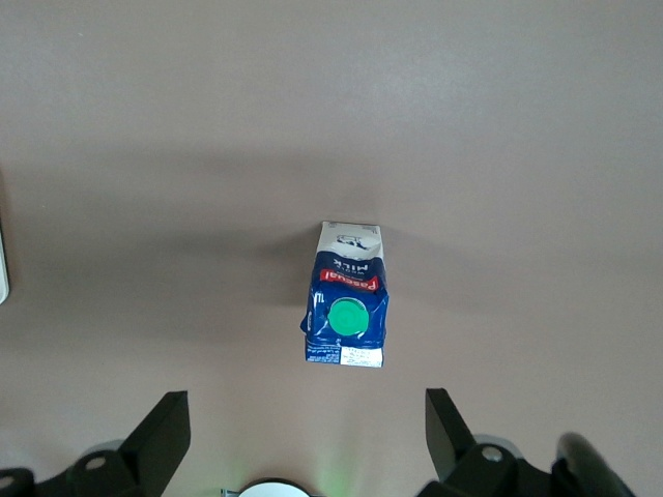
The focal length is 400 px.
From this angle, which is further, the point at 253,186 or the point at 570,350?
the point at 570,350

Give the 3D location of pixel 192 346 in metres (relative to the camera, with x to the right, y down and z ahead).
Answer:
(-0.210, 0.143, 0.592)

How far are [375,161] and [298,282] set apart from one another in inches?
7.61

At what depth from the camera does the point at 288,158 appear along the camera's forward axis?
50.4cm

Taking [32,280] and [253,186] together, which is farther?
[32,280]

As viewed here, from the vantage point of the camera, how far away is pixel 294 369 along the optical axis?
0.601 meters

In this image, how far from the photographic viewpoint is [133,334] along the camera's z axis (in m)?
0.587

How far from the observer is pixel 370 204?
0.520 meters

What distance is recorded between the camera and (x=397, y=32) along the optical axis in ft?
1.497

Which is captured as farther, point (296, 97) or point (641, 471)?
point (641, 471)

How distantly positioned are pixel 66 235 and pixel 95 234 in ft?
0.134

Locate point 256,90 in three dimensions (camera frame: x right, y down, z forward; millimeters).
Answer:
(-93, -191, 479)

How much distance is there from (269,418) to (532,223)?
483mm

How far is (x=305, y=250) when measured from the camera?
541 mm

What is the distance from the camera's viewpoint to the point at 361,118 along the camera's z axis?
1.597 ft

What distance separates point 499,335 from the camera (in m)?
0.576

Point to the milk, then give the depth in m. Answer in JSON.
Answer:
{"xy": [347, 300], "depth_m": 0.347}

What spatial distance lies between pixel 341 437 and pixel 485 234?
1.274 feet
